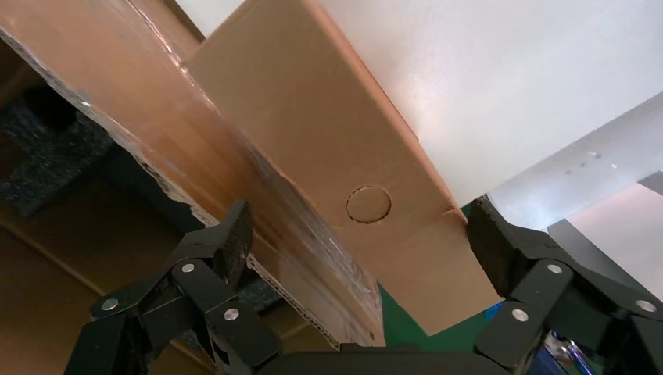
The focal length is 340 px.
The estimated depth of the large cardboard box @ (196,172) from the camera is 21 cm.
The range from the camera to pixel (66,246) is 37 cm.
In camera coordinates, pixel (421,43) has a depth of 34 cm.
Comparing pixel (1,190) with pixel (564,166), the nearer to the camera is pixel (1,190).
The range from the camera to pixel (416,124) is 39 cm.
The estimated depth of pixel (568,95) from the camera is 37 cm.
